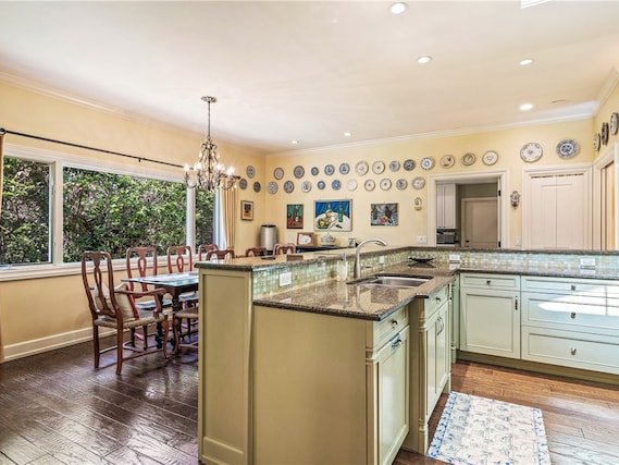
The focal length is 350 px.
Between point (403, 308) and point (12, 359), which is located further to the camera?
point (12, 359)

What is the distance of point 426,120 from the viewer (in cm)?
482

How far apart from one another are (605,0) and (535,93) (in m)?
1.66

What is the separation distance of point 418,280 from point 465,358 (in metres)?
1.29

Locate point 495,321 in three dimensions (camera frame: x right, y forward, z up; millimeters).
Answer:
(1794, 3333, -860)

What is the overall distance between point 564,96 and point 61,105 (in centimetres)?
565

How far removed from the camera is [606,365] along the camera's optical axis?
2928mm

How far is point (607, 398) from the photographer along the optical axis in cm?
269

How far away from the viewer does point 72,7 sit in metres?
2.43

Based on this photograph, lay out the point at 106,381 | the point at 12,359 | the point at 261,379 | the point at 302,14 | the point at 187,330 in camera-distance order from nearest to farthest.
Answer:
the point at 261,379
the point at 302,14
the point at 106,381
the point at 12,359
the point at 187,330

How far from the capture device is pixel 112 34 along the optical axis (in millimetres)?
2753

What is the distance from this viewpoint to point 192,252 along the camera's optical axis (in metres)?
5.18

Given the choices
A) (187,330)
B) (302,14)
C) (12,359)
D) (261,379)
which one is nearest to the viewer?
(261,379)

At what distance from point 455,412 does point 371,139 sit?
14.5 feet

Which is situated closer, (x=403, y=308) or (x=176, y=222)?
(x=403, y=308)

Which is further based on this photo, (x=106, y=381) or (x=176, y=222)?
(x=176, y=222)

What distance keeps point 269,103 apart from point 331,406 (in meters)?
3.54

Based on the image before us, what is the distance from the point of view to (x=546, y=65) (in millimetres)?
3182

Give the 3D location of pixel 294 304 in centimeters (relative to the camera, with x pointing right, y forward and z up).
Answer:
(-8, 183, -37)

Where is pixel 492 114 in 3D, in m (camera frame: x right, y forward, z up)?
(2.39, 4.53, 1.53)

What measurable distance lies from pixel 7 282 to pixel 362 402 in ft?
12.7

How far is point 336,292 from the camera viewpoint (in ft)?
7.15

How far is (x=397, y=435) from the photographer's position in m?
1.90
